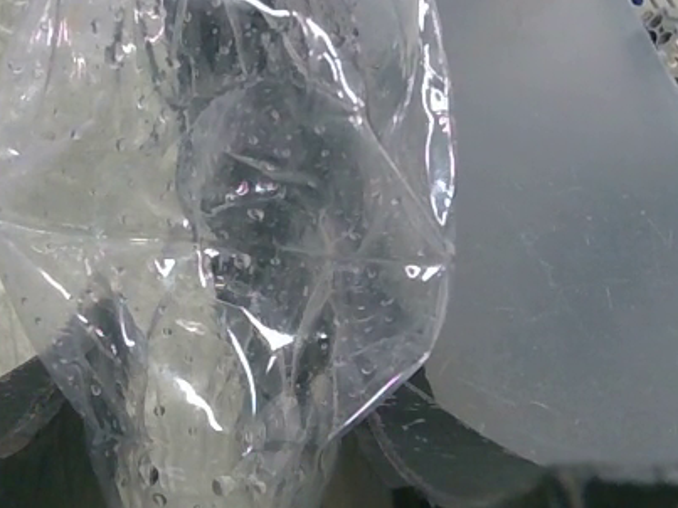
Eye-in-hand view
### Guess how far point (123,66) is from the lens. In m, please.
0.077 metres

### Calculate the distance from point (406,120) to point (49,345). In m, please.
0.050 metres

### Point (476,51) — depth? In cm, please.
61.8 centimetres

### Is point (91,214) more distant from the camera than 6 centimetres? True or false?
true

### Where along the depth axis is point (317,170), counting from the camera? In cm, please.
8.2 centimetres

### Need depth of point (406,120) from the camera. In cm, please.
8.8 centimetres

